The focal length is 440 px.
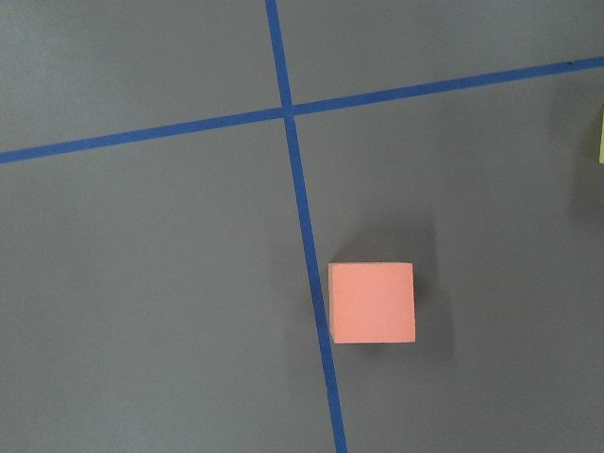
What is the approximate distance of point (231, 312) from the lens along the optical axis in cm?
40.2

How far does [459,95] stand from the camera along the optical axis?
0.409 meters

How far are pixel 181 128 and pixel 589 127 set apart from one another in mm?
380

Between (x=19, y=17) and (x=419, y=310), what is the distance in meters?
0.470

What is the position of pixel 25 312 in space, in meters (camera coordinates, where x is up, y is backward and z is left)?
(-0.078, -0.404, 0.255)

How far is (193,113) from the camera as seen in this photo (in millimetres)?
411

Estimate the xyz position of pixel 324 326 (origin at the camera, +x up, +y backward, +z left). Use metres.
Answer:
(-0.089, -0.400, -0.020)

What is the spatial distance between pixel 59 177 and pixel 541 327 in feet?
1.526

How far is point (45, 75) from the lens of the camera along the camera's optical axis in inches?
16.33

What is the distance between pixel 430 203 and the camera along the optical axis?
0.404 meters

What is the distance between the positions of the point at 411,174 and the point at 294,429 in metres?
0.256

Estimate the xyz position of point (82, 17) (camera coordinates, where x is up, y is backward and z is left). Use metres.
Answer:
(0.202, -0.417, 0.210)

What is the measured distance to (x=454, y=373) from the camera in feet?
1.301

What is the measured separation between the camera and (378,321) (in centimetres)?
33.4

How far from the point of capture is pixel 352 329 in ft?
1.095

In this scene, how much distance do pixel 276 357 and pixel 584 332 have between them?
281 millimetres

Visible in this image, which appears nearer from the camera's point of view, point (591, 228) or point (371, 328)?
point (371, 328)

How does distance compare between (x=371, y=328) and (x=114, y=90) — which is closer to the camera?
(x=371, y=328)

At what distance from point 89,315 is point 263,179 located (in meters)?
0.204

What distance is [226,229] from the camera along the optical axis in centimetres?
40.6
